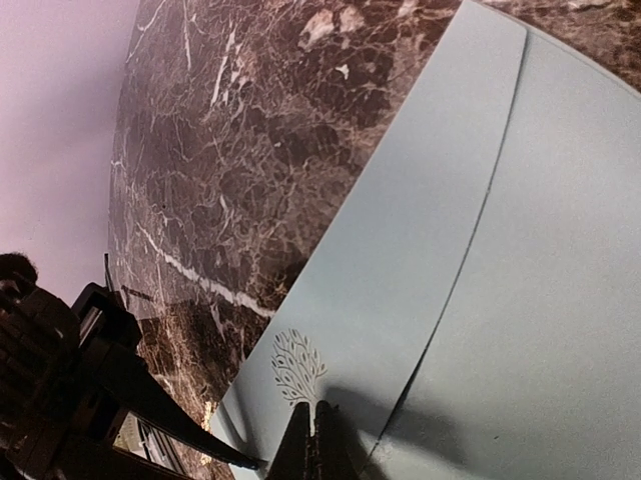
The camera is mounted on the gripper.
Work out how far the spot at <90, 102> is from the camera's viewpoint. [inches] 17.2 inches
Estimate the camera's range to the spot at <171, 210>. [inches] 8.2 inches
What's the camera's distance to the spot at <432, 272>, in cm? 6.8 centimetres
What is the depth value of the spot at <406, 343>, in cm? 7.3 centimetres
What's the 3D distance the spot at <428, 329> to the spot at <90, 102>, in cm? 57.7 centimetres
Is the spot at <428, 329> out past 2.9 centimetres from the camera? Yes
